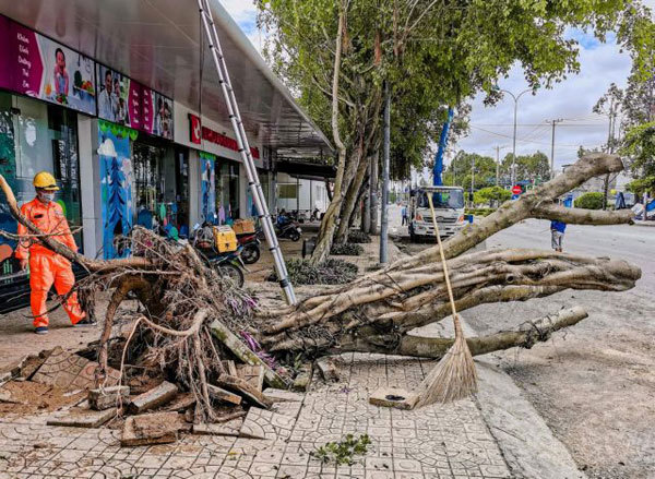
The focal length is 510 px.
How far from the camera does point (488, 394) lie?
4156 mm

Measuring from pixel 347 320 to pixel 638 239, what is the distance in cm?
1825

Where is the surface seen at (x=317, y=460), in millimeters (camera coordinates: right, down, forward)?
(-62, 1322, 3018)

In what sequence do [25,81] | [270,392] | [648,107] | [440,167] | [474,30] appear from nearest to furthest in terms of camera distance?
[270,392] < [25,81] < [474,30] < [440,167] < [648,107]

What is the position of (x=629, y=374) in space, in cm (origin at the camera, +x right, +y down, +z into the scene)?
(293, 131, 491)

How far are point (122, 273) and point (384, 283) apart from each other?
2.19 metres

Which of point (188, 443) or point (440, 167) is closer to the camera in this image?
point (188, 443)

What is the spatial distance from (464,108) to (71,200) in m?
21.6

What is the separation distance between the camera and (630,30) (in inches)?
359

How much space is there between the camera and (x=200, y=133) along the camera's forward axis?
13.7 m

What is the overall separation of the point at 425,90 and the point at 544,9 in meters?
4.53

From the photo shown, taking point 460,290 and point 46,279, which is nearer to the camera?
point 460,290

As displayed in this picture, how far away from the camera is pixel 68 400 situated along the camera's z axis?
3775 millimetres

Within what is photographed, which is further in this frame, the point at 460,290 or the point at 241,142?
the point at 241,142

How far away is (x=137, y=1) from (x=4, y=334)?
4203 mm

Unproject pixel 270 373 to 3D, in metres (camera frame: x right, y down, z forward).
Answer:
(-0.47, 1.09, 4.12)

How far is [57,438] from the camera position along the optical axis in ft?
10.5

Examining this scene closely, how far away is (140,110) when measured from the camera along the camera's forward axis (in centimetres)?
1073

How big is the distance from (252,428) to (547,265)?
317cm

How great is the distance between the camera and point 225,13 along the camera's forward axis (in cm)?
628

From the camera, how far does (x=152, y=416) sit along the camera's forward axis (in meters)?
3.34

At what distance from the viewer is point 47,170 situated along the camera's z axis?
8047mm

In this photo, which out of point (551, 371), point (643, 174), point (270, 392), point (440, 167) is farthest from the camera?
point (643, 174)
